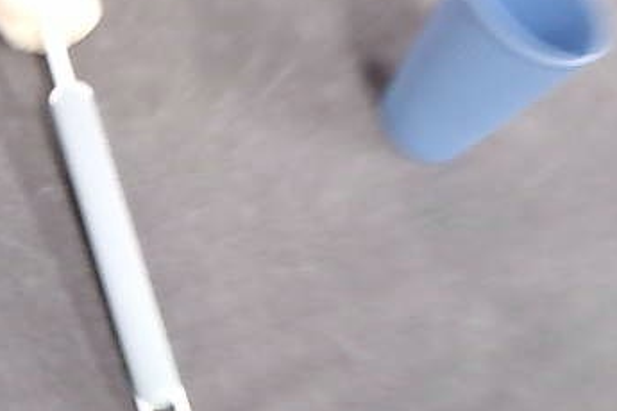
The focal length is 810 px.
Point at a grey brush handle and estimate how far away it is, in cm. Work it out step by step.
Position in the image: (158, 392)
Opposite edges: (97, 267), (141, 254)
Size in the image = sqrt((141 - 97)^2 + (267 - 254)^2) = 46 px
Actual size ≈ 2.0 cm
Distance from the camera = focal length * actual size / size in the image = 810 * 2.0 / 46 = 35.2 cm
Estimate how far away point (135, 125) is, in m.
0.409
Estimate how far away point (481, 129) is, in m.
0.448
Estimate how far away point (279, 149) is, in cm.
43.8
